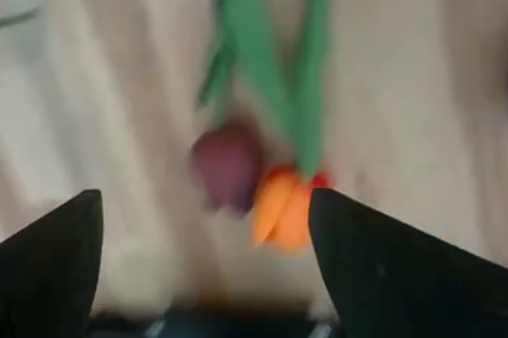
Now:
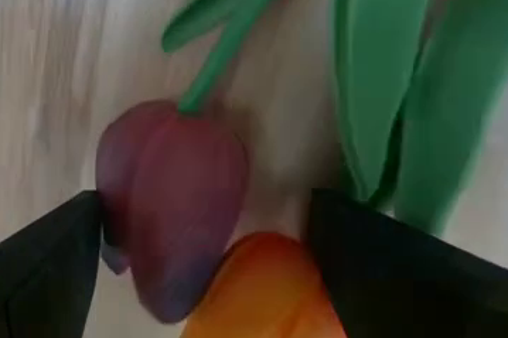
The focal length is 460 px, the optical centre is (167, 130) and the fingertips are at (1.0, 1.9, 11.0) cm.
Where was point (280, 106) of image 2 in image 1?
[257, 106]
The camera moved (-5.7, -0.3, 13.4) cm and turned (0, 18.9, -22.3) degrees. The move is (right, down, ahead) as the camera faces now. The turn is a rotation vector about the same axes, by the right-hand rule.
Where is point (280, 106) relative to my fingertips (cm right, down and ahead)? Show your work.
In image 1: (257, 106)
Lens distortion: small
With the camera's turn undone = (257, 106) rotated by (0, -18.9, 22.3) degrees = (110, 113)
Parallax in x = 110 - 280 = -170 px
Pixels from centre = 110 - 167 = -57 px
Depth = (focal length × move right - pixels from centre × move ahead) / parallax = (460 × (-5.7) - (-57) × 13.4) / (-170) = (-2622 - (-763.8)) / (-170) = -1858.2 / (-170) = 10.9 cm
Right of the camera = (x - centre x) × depth / focal length = (280 - 167) × 10.9 / 460 = 2.7 cm
Down from the camera = (y - centre y) × depth / focal length = (106 - 130) × 10.9 / 460 = -0.6 cm
From the fingertips = (right, down, depth) - fingertips = (2.7, -0.6, 10.9) - (1.0, 1.9, 11.0) = (1.7, -2.5, -0.1) cm
Is that point where the fingertips would close? no
